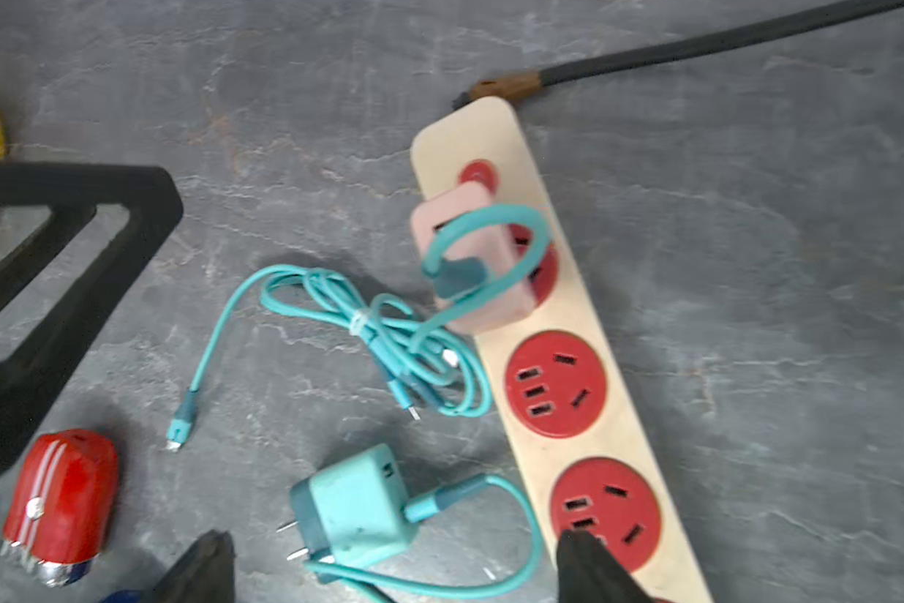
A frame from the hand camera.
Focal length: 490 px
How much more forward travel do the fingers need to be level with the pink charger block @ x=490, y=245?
~0.073 meters.
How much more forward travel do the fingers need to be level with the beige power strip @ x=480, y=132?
~0.145 meters.
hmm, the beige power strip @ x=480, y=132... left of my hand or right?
Right.
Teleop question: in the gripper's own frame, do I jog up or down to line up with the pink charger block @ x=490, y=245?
Up.
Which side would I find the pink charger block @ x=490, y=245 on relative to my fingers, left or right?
Right.
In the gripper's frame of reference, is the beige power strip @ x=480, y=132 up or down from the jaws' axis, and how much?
Up: 0.046 meters.
